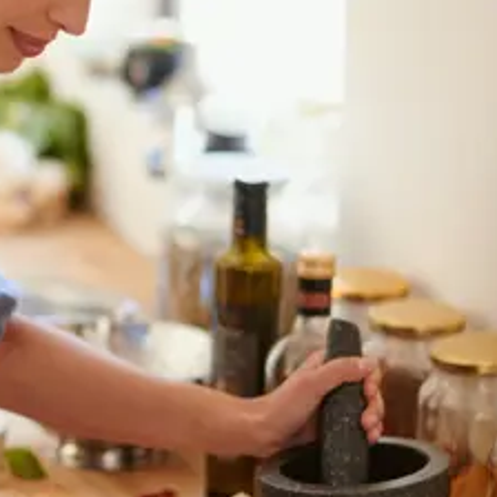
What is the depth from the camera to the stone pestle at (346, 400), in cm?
156.8
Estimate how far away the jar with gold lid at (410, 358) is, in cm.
182.0
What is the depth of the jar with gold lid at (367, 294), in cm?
192.8
